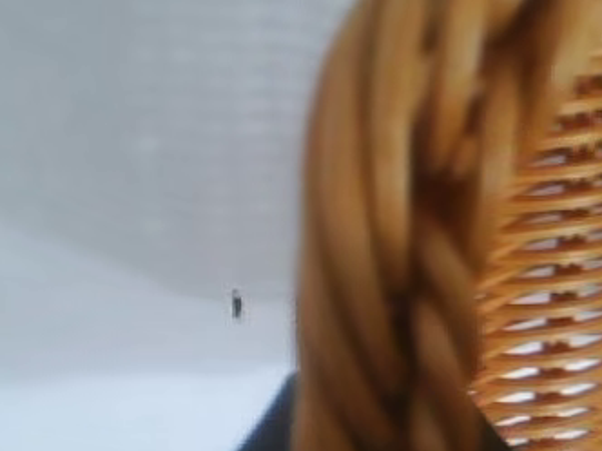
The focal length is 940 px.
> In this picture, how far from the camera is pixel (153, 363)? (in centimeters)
24.4
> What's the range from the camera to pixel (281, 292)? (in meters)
0.244
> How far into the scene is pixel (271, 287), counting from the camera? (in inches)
9.6
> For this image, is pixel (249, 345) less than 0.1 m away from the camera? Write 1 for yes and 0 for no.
0
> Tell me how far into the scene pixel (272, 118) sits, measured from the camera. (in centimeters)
22.7
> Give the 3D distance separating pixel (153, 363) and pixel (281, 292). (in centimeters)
3.8
